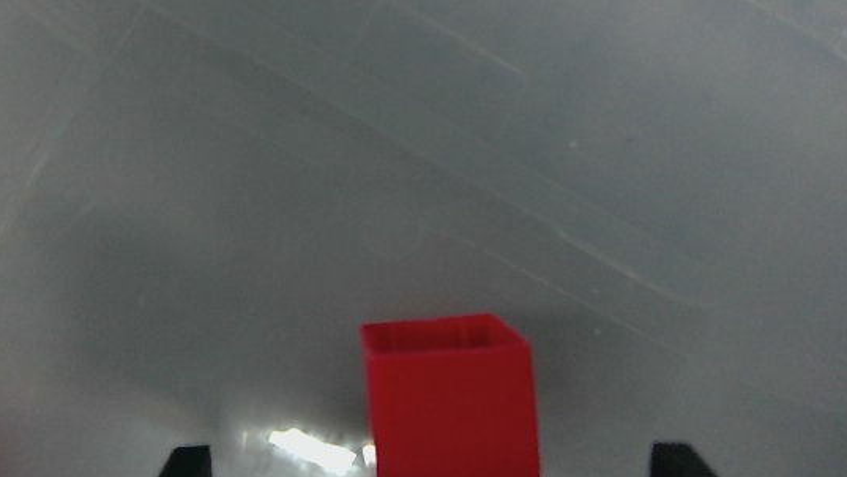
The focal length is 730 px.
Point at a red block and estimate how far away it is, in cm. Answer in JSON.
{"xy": [448, 379], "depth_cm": 13.8}
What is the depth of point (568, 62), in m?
0.169
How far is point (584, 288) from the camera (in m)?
0.171
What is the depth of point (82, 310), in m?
0.160
